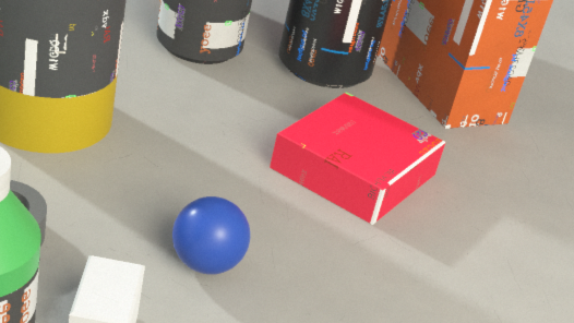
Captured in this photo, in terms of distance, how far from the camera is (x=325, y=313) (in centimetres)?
57.8

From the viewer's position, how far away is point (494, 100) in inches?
30.56

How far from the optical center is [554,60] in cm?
90.5

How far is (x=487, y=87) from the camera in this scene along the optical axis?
0.765 m

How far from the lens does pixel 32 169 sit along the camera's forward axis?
25.03 inches

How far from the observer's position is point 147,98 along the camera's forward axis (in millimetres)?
729

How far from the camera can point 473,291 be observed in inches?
24.40

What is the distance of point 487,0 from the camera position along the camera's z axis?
0.717 m

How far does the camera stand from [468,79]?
75.3 cm
